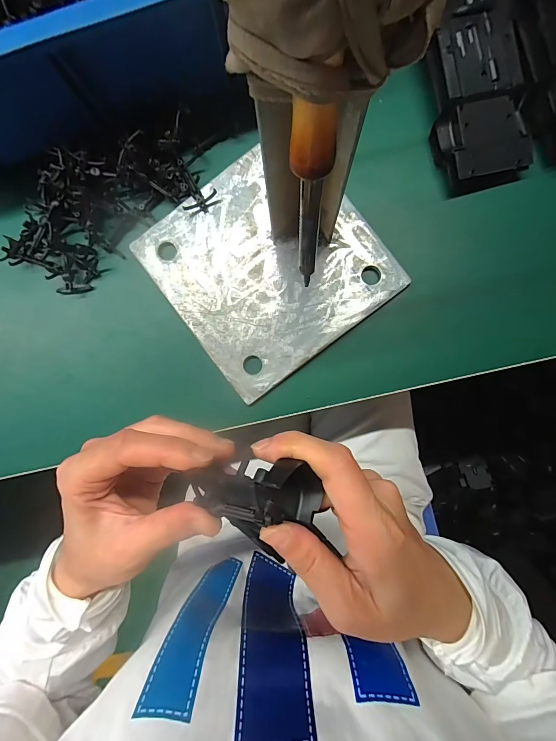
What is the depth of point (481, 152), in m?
0.30
